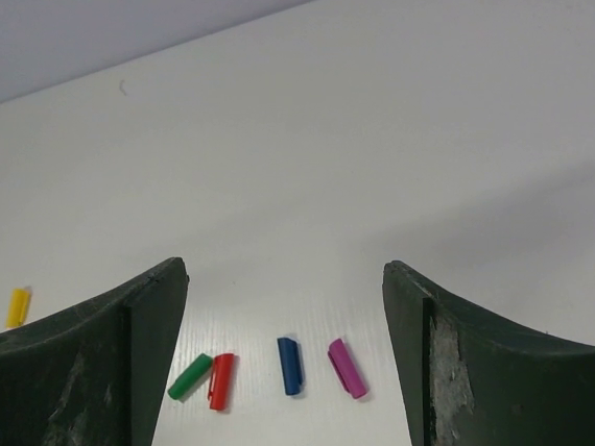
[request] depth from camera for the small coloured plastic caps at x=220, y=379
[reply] 31.1 cm
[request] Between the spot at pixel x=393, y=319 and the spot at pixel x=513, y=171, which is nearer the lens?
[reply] the spot at pixel x=393, y=319
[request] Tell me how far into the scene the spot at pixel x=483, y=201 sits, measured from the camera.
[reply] 33.4 cm
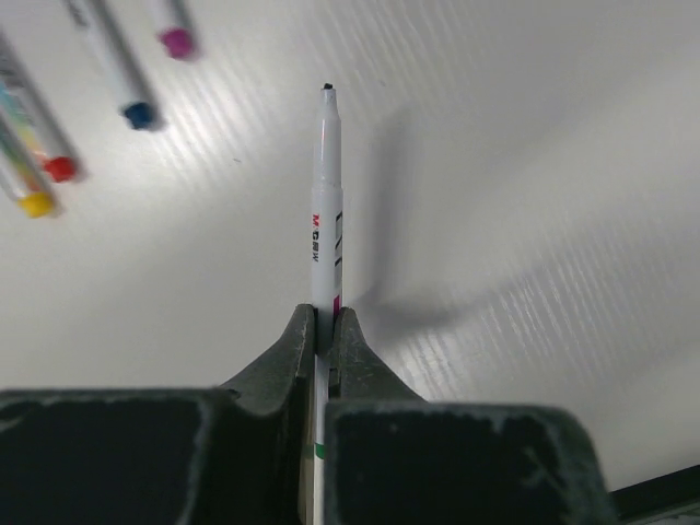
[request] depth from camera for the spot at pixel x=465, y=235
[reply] 16.5 cm
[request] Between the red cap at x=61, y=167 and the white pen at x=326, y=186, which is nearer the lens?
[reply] the white pen
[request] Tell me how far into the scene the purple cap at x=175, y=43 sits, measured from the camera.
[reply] 15.6 cm
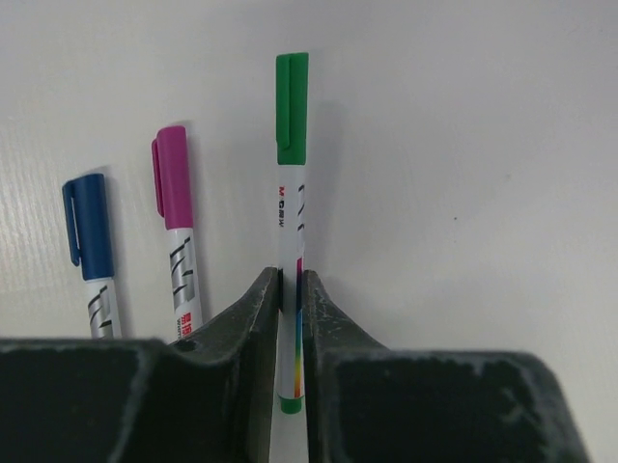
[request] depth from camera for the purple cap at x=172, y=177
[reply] 15.1 cm
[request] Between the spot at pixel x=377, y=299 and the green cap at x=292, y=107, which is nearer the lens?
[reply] the green cap at x=292, y=107
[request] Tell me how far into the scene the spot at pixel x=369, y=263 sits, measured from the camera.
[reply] 17.1 cm
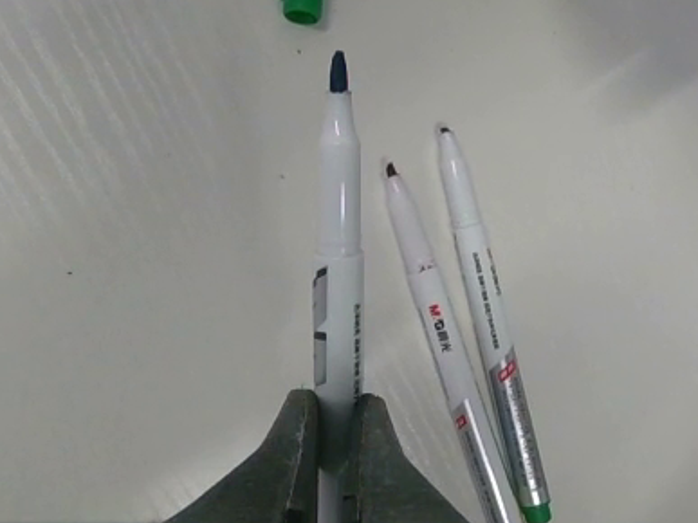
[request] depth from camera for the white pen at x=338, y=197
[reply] 13.0 cm
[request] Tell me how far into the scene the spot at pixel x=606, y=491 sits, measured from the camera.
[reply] 23.8 cm
